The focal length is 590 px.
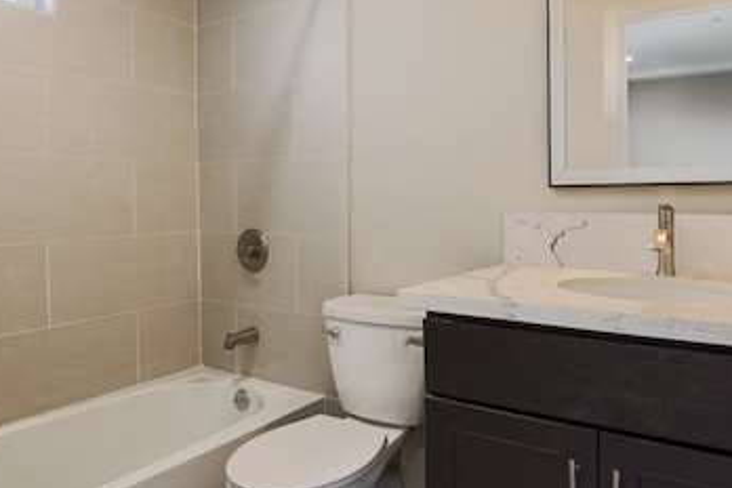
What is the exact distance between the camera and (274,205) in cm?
247

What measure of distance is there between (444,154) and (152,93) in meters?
1.33

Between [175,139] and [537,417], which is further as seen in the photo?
[175,139]

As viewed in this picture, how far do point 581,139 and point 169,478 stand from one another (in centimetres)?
159

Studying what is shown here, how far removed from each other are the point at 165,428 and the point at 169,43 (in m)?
1.60

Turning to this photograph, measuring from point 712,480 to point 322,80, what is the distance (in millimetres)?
1804

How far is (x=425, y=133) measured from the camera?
79.8 inches

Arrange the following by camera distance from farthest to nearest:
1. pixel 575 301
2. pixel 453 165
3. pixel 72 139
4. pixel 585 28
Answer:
pixel 72 139, pixel 453 165, pixel 585 28, pixel 575 301

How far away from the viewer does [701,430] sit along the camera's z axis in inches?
41.4

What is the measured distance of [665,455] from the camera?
109 centimetres

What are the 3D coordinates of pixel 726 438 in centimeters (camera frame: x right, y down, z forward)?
(66, 35, 103)

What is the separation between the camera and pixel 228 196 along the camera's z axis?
8.64ft

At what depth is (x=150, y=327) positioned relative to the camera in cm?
262

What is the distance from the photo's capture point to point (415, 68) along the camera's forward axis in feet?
6.66

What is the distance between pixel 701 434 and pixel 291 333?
1.67m

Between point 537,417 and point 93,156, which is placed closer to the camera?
point 537,417

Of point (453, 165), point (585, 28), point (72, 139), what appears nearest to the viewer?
point (585, 28)

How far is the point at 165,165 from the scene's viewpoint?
2.63 m

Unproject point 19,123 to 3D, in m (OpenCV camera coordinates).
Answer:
(-1.17, -0.43, 2.17)

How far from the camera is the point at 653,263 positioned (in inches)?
61.0

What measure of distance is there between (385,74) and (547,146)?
0.68 m

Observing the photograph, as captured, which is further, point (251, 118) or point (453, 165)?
point (251, 118)

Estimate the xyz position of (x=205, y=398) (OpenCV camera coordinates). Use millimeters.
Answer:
(-647, 630, 2606)
